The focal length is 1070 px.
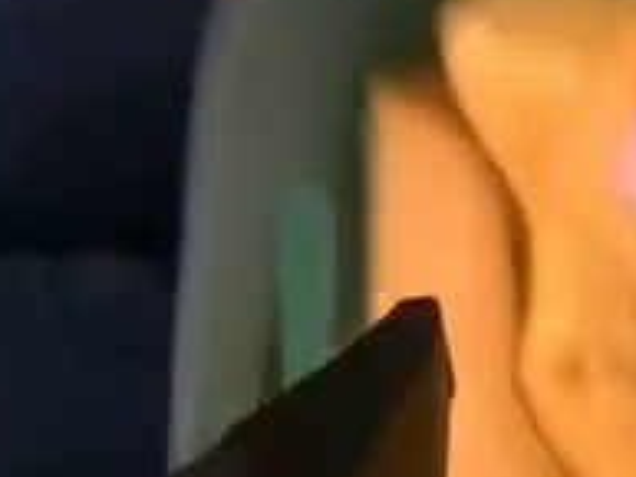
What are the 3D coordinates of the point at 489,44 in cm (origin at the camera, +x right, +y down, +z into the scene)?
(3.3, -3.7, 20.1)

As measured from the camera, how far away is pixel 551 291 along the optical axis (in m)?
0.190

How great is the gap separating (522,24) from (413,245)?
0.166 feet

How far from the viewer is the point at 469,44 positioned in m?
0.204

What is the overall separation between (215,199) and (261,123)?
0.061 feet

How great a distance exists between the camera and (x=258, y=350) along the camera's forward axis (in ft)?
0.761

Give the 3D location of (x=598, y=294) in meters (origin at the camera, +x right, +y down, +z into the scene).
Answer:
(0.047, 0.010, 0.175)

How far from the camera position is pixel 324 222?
0.776 ft

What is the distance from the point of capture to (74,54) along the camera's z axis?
566 mm

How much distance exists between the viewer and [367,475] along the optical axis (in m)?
0.071

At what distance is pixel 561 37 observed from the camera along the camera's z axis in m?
0.196

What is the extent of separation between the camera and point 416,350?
89 millimetres

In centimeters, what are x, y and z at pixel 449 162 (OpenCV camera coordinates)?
(2.8, -1.6, 21.8)

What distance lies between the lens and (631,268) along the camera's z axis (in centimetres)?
16.8
